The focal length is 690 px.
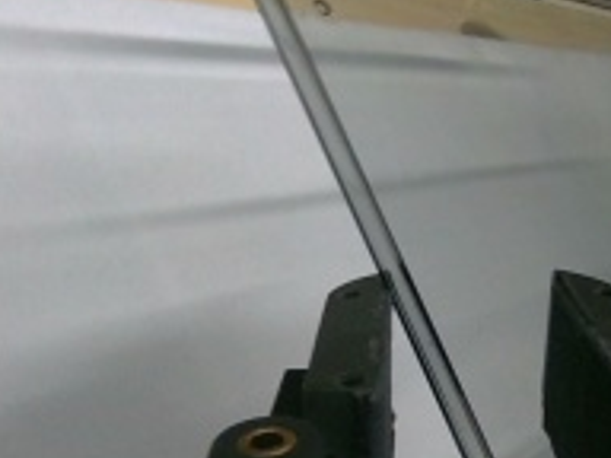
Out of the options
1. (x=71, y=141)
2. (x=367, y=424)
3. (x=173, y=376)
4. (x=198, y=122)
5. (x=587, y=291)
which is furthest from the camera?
(x=198, y=122)

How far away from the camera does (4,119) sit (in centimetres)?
14.8

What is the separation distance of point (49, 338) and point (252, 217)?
5.5 cm

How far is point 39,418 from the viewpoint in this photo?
0.12 meters

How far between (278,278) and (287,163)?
0.04m

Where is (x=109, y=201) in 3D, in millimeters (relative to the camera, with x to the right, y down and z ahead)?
(-39, -5, 147)

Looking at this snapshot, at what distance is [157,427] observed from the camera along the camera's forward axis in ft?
0.40

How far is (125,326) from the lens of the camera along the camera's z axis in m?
0.13

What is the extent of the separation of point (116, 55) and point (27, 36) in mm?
19

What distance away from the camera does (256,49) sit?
20.3 centimetres

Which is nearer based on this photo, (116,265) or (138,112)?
(116,265)

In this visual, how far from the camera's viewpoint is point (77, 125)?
0.510ft

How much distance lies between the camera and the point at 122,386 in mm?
124

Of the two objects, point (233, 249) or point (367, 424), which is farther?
point (233, 249)

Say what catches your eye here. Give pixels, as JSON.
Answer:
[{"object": "clear lid", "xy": [564, 227]}]

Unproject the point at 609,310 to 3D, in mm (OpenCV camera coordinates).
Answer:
(40, 11, 87)

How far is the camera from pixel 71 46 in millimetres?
169

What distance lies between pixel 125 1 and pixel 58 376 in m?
0.10
